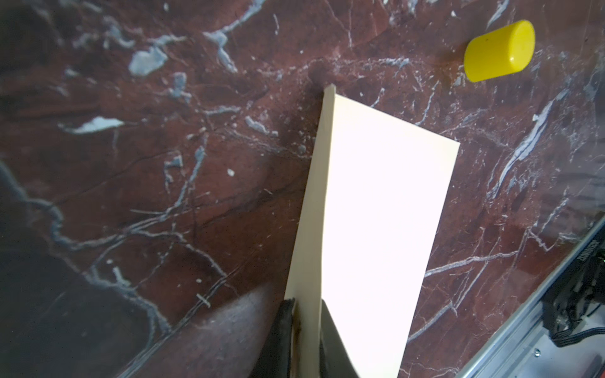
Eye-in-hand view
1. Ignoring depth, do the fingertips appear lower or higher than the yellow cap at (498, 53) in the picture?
lower
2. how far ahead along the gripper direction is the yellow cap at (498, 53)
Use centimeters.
8.2
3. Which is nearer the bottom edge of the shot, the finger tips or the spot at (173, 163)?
the finger tips
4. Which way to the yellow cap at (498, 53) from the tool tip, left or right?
right
